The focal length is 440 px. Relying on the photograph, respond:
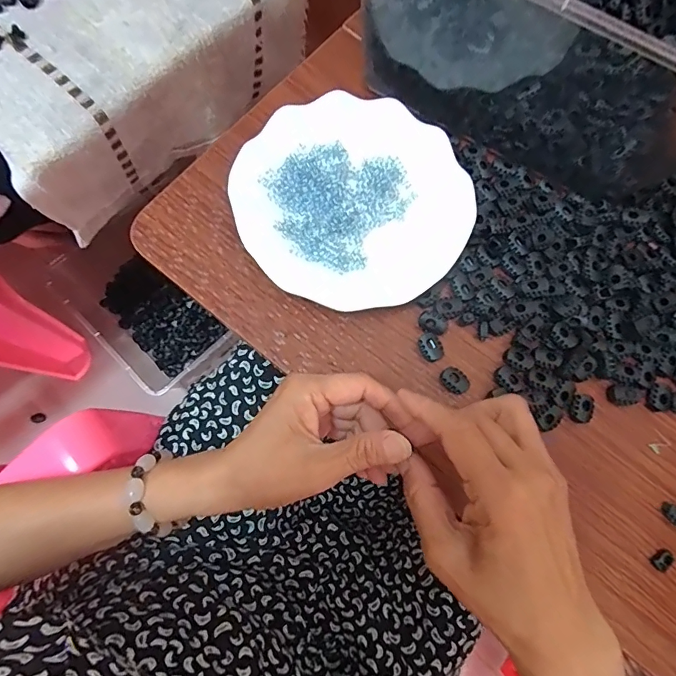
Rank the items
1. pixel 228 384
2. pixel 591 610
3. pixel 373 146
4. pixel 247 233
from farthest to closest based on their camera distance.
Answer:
1. pixel 228 384
2. pixel 373 146
3. pixel 247 233
4. pixel 591 610

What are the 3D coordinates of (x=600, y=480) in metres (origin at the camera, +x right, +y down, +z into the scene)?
(0.198, 0.108, 0.329)

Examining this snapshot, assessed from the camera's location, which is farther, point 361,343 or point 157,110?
point 157,110

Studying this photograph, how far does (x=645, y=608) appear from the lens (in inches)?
12.02

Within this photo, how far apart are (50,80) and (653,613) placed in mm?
655

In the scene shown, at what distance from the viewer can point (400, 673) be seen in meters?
0.381

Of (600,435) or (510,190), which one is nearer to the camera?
(600,435)

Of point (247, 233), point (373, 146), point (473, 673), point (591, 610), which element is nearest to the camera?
point (591, 610)

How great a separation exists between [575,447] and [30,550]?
384 millimetres

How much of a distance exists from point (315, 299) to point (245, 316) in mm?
58

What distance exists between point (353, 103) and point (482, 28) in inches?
4.72

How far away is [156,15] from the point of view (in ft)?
1.398

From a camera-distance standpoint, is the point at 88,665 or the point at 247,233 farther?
the point at 247,233

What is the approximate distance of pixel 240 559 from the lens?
40.3 centimetres

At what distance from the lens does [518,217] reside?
0.368 metres

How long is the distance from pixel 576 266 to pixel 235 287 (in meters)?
0.279

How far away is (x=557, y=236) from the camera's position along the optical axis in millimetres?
364

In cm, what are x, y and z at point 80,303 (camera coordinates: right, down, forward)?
(-48.8, -6.5, 82.7)

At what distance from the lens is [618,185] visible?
36.1 cm

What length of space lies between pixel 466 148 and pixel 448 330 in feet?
0.543

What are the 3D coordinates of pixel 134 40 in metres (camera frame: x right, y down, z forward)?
(-0.196, -0.286, 0.419)

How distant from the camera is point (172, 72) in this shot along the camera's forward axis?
1.390 feet

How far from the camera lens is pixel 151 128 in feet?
1.493
